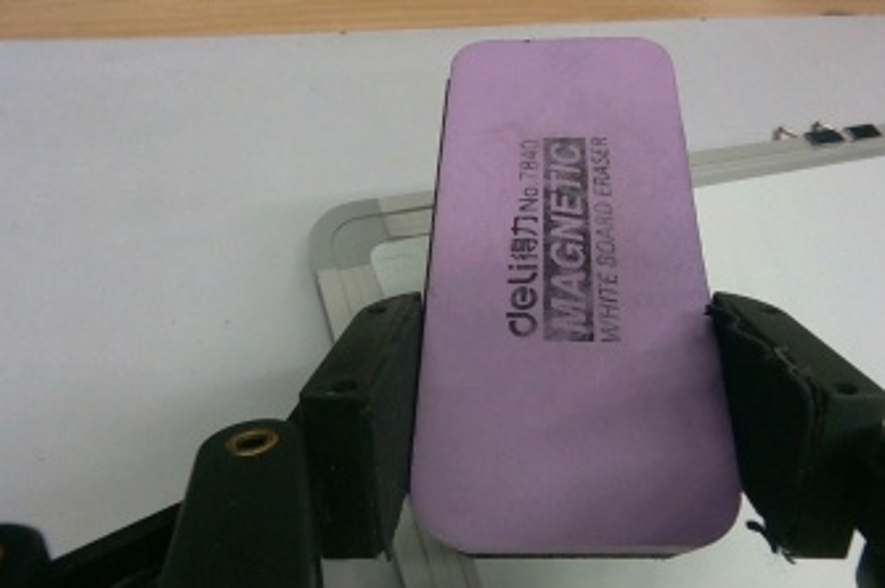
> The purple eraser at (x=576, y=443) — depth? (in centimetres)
around 8.3 centimetres
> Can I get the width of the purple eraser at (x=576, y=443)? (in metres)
around 0.045 metres
